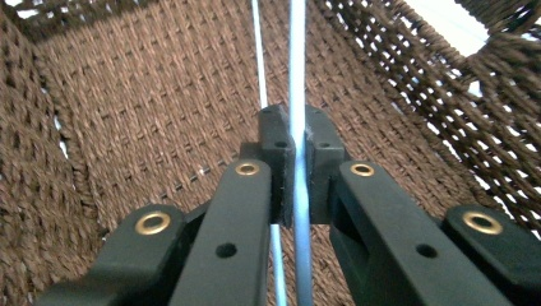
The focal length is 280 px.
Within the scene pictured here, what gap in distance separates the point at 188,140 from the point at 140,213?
0.143 m

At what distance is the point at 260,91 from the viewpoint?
222mm

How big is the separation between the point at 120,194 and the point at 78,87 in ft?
0.310

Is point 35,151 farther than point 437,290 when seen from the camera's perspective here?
Yes

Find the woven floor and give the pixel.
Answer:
(158, 96)

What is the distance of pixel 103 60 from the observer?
0.222 m

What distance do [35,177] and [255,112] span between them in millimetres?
141

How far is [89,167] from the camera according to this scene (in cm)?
18.9

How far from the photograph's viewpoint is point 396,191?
0.070 m

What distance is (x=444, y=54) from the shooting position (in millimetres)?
187

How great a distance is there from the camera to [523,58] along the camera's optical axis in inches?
6.03

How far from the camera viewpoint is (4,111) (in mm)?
139

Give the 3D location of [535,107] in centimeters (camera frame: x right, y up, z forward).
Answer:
(15.1, 2.6, 15.8)

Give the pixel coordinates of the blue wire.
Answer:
[296,77]

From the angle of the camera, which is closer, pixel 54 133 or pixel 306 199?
pixel 306 199

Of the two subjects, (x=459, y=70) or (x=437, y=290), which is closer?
(x=437, y=290)

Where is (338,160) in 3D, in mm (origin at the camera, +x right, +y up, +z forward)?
(21, -2, 87)

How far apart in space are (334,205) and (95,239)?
0.156 metres

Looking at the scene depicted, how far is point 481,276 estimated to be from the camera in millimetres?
48
